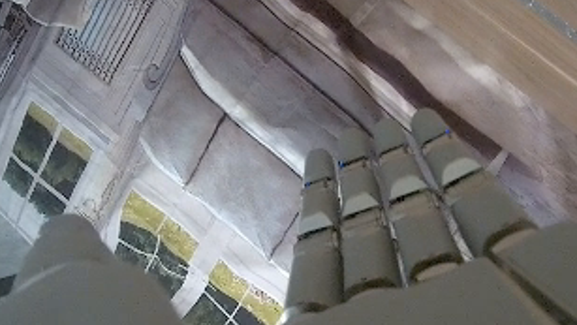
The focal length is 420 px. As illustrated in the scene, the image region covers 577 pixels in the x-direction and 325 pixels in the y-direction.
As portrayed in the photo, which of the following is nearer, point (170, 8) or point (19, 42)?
point (170, 8)

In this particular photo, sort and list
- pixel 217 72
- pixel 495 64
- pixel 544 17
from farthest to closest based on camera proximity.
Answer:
pixel 217 72, pixel 495 64, pixel 544 17

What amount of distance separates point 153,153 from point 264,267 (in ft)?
0.867

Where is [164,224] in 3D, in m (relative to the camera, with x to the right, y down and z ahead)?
(-0.215, 0.104, 0.773)

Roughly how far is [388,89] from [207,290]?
0.488 meters

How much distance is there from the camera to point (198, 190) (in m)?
0.740

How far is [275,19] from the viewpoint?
70.6cm

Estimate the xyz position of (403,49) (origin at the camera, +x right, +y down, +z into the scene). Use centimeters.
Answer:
(18.5, -16.2, 66.4)

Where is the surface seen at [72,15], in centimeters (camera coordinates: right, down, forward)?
(-41.4, -25.8, 89.7)

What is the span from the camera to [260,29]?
2.321ft

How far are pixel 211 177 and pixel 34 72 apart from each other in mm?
475

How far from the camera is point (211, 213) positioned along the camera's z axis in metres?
0.741

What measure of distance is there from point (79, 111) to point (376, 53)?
0.607 meters

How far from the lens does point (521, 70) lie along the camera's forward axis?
1.705 feet

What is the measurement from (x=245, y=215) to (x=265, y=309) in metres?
0.165

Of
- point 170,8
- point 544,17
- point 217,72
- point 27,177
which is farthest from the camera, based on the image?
point 27,177

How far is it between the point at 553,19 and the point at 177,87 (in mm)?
578

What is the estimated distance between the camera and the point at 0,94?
973mm

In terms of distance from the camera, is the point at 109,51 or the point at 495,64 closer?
the point at 495,64

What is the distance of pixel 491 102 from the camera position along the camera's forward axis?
24.62 inches

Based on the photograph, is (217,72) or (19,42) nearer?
(217,72)

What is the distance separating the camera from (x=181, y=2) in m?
0.798

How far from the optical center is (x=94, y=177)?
2.970ft
